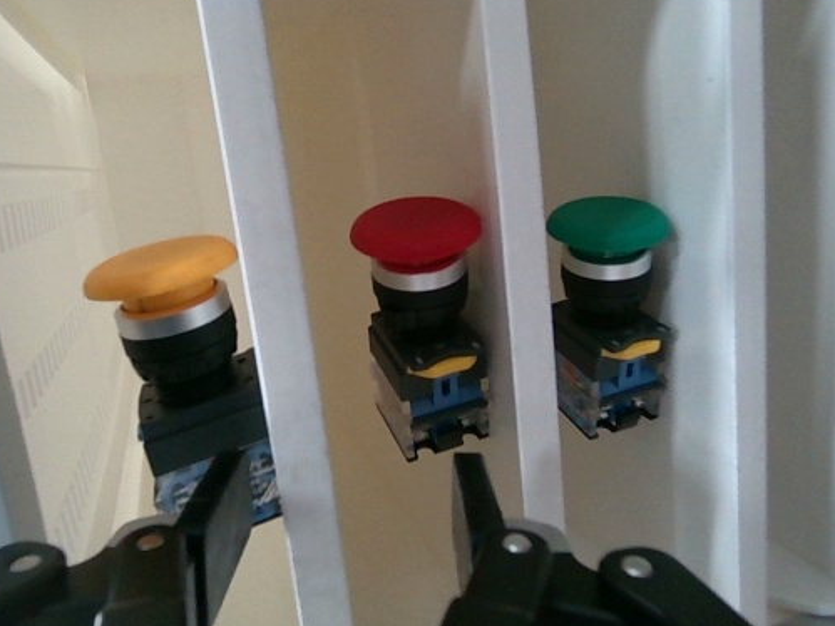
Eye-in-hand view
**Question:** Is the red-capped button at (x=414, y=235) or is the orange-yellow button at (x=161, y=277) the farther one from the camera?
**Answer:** red-capped button

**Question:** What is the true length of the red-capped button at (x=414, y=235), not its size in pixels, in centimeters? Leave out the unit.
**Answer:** 4

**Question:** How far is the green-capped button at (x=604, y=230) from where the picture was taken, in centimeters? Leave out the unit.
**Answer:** 21

